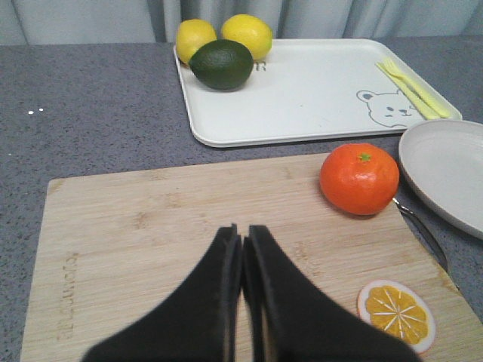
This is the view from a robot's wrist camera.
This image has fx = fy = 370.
<question>What's the horizontal offset of the plate near column 441, row 150 from the tool tip in this view, in mm? Answer in a sentence.</question>
<answer>The left/right displacement of the plate near column 441, row 150 relative to the tool tip is 256 mm right.</answer>
<question>How far away is the orange near column 359, row 173 from the hand's fingertips, in mm? Answer in a sentence.</question>
<answer>Measured from the fingertips, the orange near column 359, row 173 is 242 mm away.</answer>
